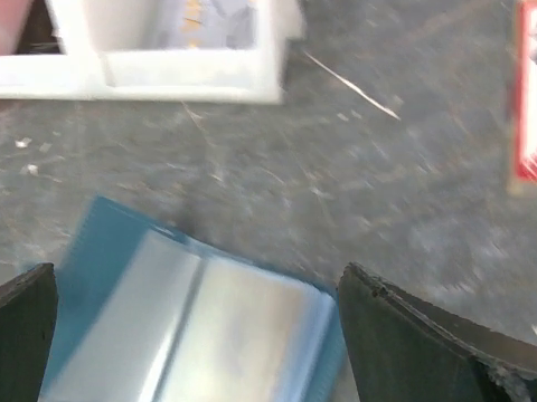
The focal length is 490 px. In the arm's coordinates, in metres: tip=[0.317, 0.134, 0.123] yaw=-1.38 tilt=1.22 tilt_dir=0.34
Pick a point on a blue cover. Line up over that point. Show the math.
Blue cover: at (114, 227)
Spot straight below the gripper: (277, 310)
Gap right in the image ≈ -0.069 m
Gap up in the image ≈ 0.039 m
Image right, in the arm's axes = (cos(yaw), sin(yaw)) = (cos(-1.38), sin(-1.38)) = (0.190, -0.982)
Image up, in the arm's axes = (-sin(yaw), cos(yaw)) = (0.982, 0.190)
Move = gap right * image right + gap up * image up = -0.069 * (0.190, -0.982) + 0.039 * (0.982, 0.190) = (0.025, 0.075) m
New position = tip + move = (0.317, 0.134) + (0.025, 0.075) = (0.342, 0.209) m
Length of the move = sqrt(0.025^2 + 0.075^2) = 0.079 m
Lined up before the move (within 0.02 m)? 0.079 >= 0.02, so no
